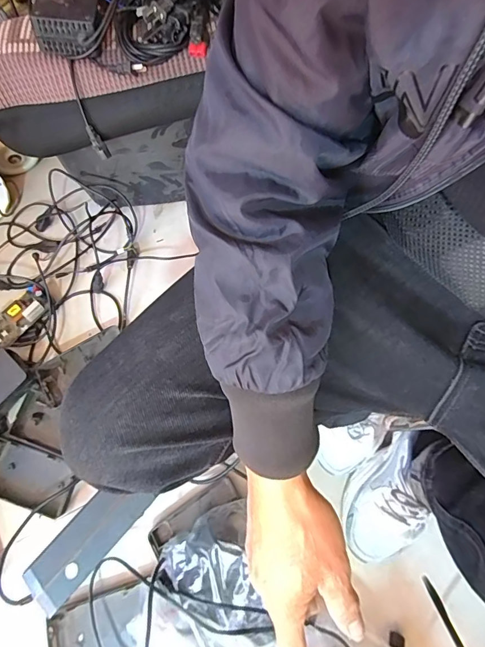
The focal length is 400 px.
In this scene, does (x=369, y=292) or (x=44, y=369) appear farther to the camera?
(x=44, y=369)

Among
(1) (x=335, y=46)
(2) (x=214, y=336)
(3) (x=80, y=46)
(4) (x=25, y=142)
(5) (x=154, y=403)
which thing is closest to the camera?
(1) (x=335, y=46)

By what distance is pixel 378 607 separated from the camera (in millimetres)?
722

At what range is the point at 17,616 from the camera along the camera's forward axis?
27.11 inches

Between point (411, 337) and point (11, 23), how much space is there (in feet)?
2.27

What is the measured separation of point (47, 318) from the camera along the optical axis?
0.78 m

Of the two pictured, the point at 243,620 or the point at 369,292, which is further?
the point at 243,620

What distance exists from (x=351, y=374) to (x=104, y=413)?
0.22 meters

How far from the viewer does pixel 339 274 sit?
37.1cm

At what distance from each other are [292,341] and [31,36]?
1.992ft

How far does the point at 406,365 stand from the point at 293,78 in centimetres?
25.6

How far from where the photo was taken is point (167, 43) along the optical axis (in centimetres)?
50.6

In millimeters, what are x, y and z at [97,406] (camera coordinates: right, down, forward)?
(-128, 66, 360)

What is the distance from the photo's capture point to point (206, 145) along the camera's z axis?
0.25m

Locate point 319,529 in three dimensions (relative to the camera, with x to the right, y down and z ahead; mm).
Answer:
(55, 148, 355)

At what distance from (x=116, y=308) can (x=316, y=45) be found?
2.290ft

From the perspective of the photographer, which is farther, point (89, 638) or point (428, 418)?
point (89, 638)

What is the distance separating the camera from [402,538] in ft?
2.30

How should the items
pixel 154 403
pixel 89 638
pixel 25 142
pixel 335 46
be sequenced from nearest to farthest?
1. pixel 335 46
2. pixel 154 403
3. pixel 25 142
4. pixel 89 638

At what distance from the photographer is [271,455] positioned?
1.093 feet

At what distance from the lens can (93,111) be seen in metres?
0.54

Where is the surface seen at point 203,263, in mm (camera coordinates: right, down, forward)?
(-30, -48, 295)

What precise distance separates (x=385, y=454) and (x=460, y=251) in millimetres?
491
